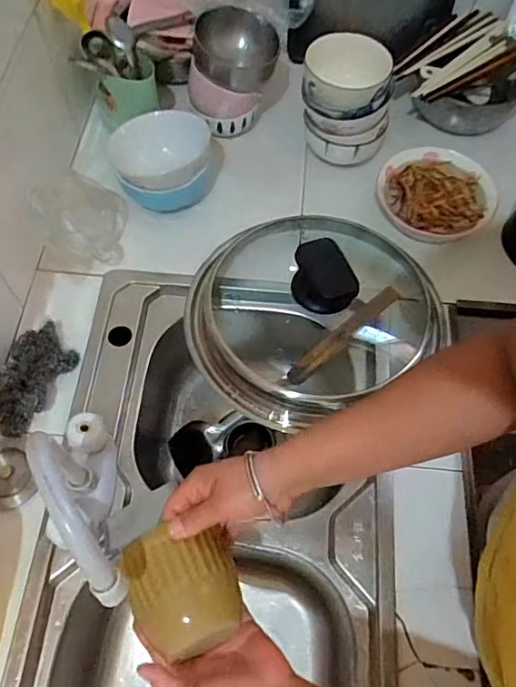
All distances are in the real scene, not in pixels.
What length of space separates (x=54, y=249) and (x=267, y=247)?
299 mm

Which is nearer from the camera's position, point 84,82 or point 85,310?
point 85,310

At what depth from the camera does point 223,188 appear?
0.948 metres

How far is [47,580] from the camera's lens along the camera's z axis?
567mm

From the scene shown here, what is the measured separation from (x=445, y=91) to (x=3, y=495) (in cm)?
84.9

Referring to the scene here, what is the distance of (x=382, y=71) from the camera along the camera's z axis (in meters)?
0.820

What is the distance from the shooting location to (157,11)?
90.1 centimetres

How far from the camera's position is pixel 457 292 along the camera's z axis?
76.0cm

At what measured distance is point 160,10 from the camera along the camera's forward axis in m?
0.895

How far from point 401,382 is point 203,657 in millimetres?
291

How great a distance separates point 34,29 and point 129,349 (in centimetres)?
43.8

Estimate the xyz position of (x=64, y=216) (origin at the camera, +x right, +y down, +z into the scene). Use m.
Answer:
(-0.252, -0.164, 0.704)

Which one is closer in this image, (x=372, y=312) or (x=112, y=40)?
(x=372, y=312)

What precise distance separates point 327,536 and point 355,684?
155 mm

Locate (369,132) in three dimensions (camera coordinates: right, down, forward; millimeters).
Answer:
(162, -305, 786)

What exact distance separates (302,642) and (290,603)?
0.052m

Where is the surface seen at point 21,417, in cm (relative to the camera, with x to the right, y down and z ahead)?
(-29.2, 9.2, 65.4)

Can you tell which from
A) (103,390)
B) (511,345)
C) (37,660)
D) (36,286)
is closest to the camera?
(511,345)

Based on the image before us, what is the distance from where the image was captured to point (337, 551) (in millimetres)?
583

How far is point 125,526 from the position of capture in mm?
590

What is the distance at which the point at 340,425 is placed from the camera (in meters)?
0.445

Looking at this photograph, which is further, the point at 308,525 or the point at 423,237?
the point at 423,237

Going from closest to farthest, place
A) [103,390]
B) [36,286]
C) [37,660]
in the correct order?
[37,660] < [103,390] < [36,286]
